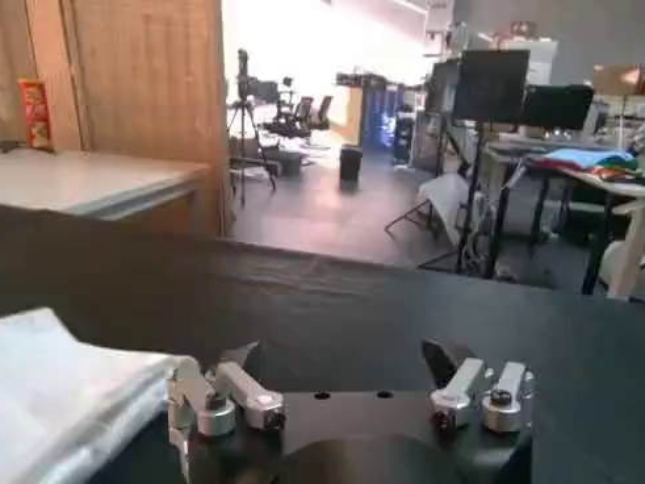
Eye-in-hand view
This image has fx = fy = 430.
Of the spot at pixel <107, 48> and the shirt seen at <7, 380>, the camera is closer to the shirt seen at <7, 380>.
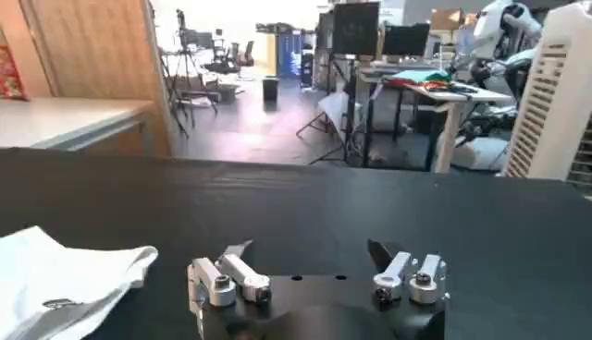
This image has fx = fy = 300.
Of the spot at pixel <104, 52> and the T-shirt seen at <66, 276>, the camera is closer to the T-shirt seen at <66, 276>.
